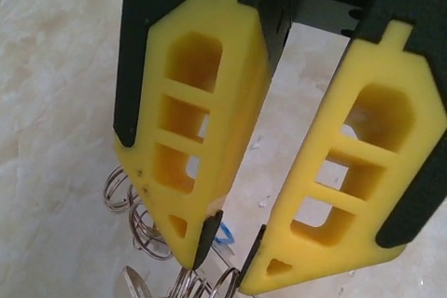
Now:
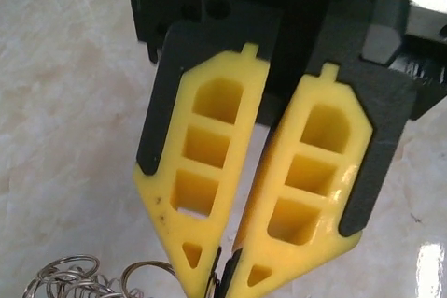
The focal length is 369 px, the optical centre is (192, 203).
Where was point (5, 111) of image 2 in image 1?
[9, 67]
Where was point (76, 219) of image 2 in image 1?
[90, 186]
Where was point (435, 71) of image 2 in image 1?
moved
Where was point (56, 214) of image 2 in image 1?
[69, 180]
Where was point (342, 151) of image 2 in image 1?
moved
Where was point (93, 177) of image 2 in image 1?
[107, 138]
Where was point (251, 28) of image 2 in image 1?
moved
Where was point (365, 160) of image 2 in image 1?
moved
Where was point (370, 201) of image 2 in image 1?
moved
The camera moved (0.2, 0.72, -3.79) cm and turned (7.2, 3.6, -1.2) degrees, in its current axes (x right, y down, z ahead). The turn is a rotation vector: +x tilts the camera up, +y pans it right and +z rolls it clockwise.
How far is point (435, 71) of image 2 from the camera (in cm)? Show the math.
Match in image 1: it moved, so can't triangulate
Estimated depth ≈ 10.8 cm
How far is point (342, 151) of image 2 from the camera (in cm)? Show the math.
Match in image 1: it moved, so can't triangulate
Estimated depth ≈ 8.9 cm
